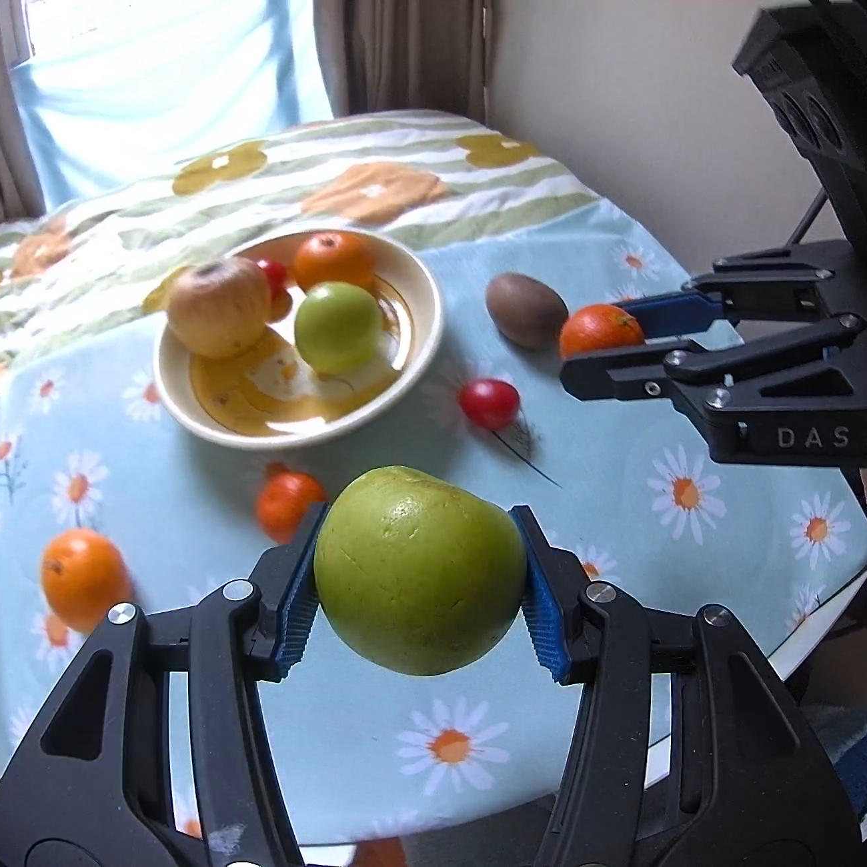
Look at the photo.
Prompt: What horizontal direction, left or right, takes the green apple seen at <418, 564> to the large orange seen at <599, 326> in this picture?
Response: right

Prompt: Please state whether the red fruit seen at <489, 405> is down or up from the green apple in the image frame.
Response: up

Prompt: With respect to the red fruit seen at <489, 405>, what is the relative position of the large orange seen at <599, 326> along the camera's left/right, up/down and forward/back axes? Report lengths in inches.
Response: 1.2 right, 1.2 up and 3.3 back

